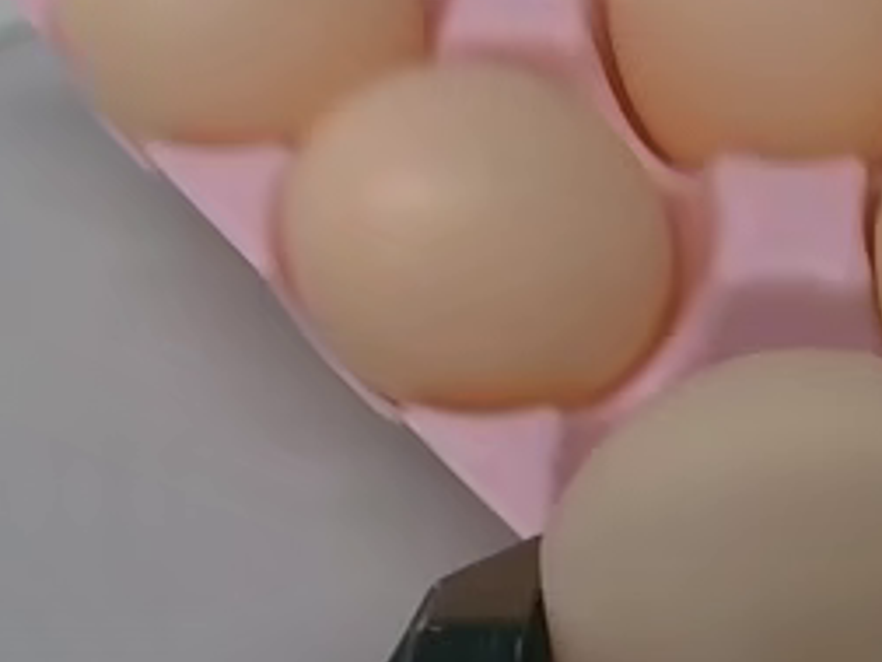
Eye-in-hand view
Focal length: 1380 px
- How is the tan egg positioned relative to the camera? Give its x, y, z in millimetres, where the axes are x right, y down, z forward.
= (-16, -25, 137)
